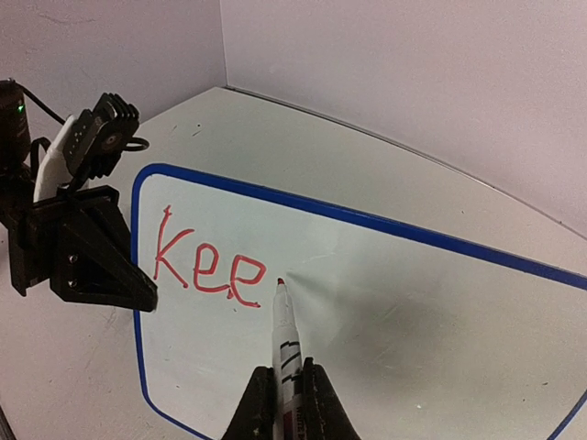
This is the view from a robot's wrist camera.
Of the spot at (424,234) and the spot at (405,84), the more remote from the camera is the spot at (405,84).
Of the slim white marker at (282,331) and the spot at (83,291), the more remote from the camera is the spot at (83,291).
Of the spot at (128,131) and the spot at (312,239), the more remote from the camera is the spot at (128,131).
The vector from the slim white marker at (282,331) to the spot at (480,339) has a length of 4 inches.
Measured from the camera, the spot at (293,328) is 4 inches away.
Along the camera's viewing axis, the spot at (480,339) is 5 inches out.
